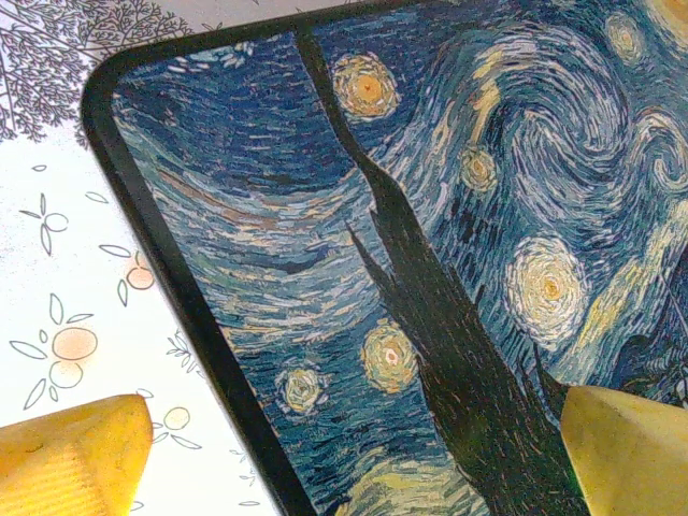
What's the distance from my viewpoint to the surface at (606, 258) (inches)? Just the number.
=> 5
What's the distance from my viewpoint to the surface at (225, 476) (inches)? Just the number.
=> 6
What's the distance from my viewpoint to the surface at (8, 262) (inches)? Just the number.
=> 5
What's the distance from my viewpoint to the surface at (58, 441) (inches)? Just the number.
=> 3
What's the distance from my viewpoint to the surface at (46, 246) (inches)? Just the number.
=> 6
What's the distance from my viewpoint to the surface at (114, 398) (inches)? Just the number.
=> 3
